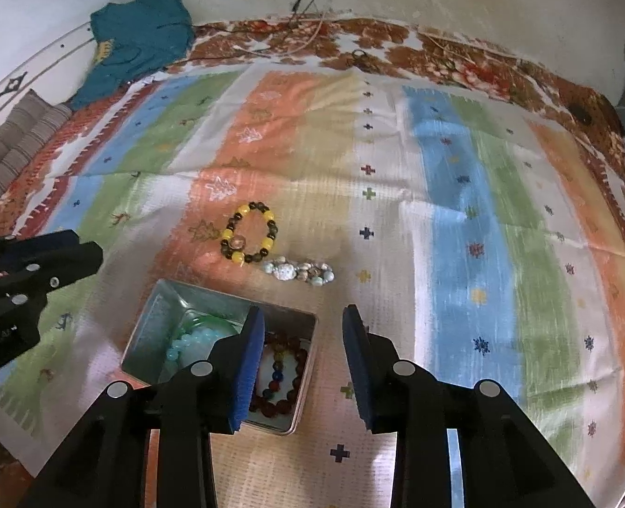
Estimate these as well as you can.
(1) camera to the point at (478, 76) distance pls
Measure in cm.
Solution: I'd estimate 59.5 cm.
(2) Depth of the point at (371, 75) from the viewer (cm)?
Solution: That's 56.9 cm.
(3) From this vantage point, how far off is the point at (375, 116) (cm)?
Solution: That's 46.2 cm.
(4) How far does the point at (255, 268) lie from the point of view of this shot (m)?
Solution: I'd estimate 0.304 m.
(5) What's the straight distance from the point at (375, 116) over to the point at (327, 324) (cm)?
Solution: Approximately 37.9 cm.
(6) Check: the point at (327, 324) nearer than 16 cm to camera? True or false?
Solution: False
